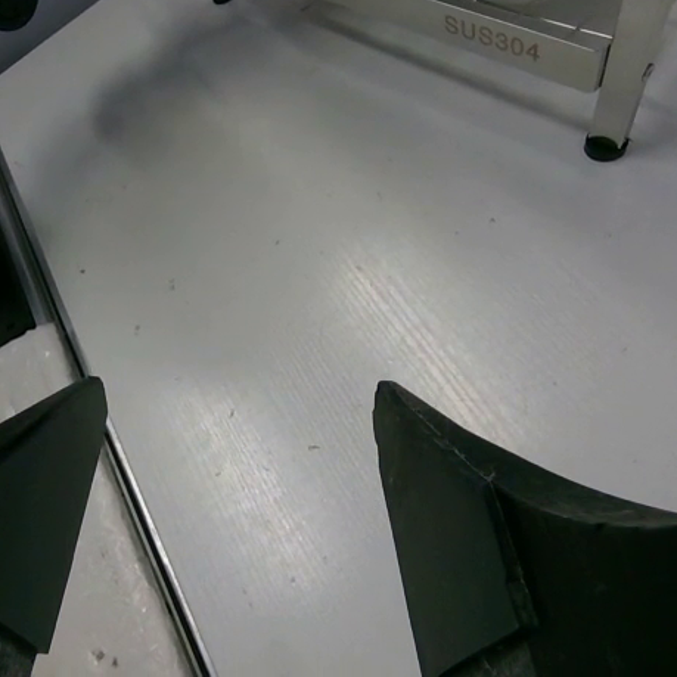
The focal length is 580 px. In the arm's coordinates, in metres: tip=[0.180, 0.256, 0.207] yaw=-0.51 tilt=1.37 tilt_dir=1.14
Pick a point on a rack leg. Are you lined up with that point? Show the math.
Rack leg: pixel (620, 68)
Where the gripper would land if lowered vertically: (378, 512)
Offset right in the picture ≈ 0.158 m
Offset up in the picture ≈ 0.205 m
Picture right, in the arm's axes = (cos(yaw), sin(yaw)) = (cos(-0.51), sin(-0.51)) = (0.873, -0.488)
Picture up, in the arm's axes = (-sin(yaw), cos(yaw)) = (0.488, 0.873)
Move = offset right * picture right + offset up * picture up = 0.158 * (0.873, -0.488) + 0.205 * (0.488, 0.873) = (0.238, 0.102) m
Target = tip + move = (0.180, 0.256) + (0.238, 0.102) = (0.418, 0.358) m
Distance to move = sqrt(0.238^2 + 0.102^2) = 0.259 m
Lined up (within 0.02 m)? 0.259 >= 0.02, so no
